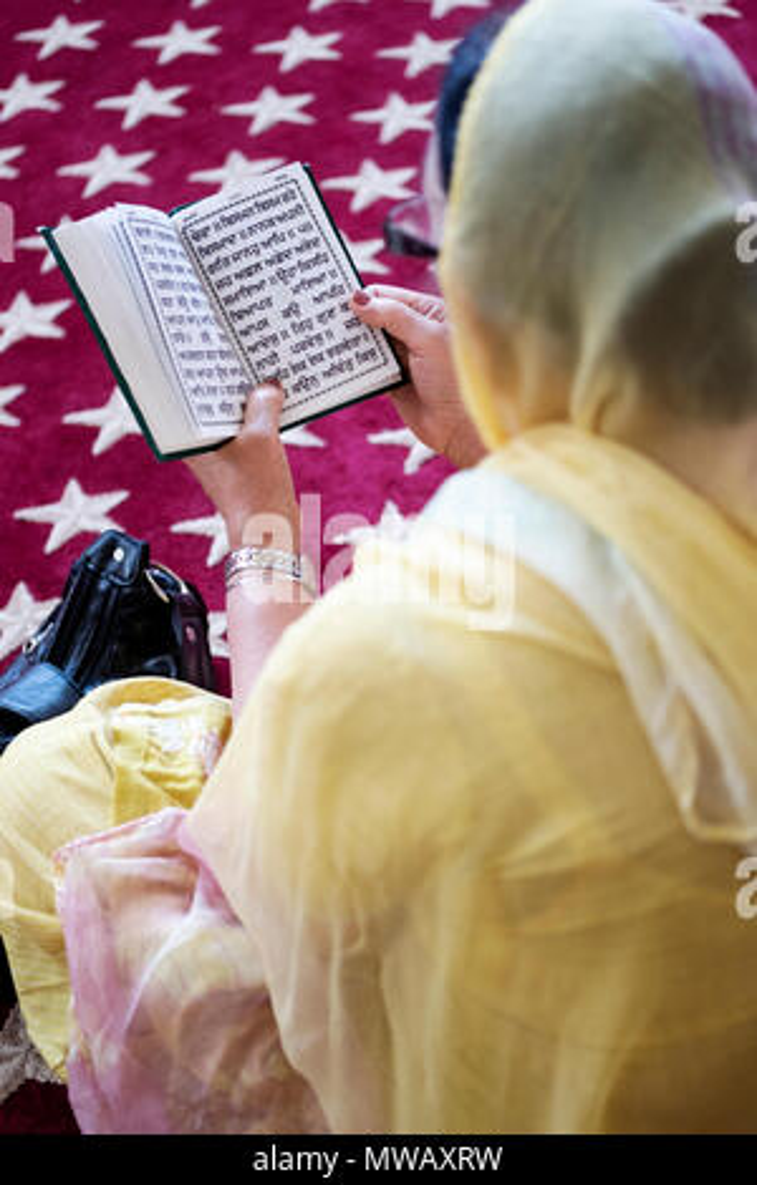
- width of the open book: 0.24 m
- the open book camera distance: 1.40 m
